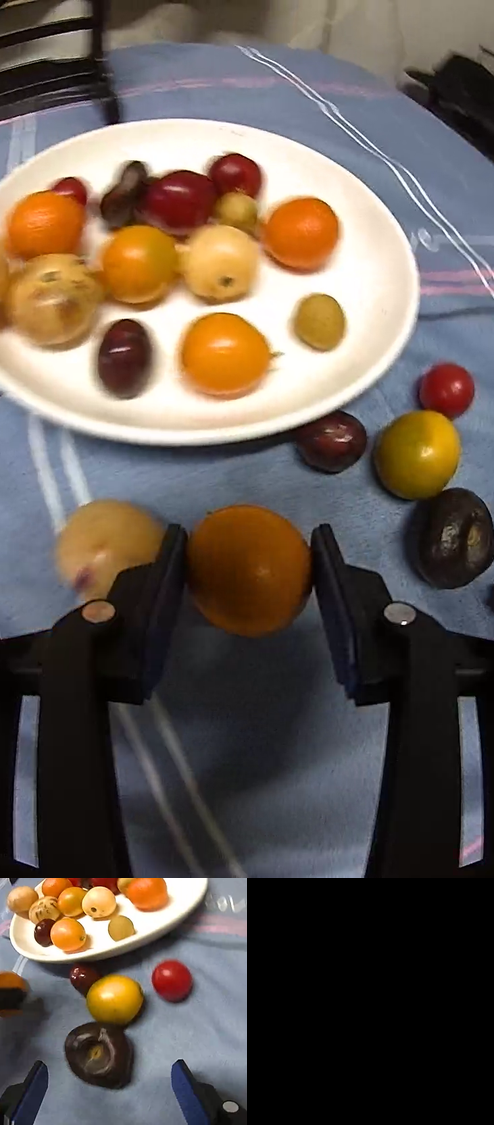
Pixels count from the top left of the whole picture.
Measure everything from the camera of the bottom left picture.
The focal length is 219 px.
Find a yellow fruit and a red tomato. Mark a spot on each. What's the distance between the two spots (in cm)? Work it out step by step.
Yellow fruit: pixel (114, 999), depth ≈ 14.8 cm
Red tomato: pixel (171, 981), depth ≈ 14.9 cm
Offset across the image ≈ 4.2 cm
Depth offset = 14.9 - 14.8 = 0.1 cm
Distance = √(offset across the image² + depth offset²) = √(4.2² + 0.1²) = 4.2 cm
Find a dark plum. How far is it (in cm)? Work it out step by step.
Pixel: (82, 977)
Edges: (74, 987), (90, 967)
Apparent span = √((90 - 74)² + (987 - 967)²) = 26 px
Real span ≈ 2.2 cm
Depth = focal length · real span / apparent span = 219 · 2.2 / 26 = 18.5 cm
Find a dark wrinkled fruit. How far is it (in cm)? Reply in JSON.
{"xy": [98, 1056], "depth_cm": 13.8}
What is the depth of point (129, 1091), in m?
0.14
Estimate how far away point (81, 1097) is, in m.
0.15
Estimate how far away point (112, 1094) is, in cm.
14.3
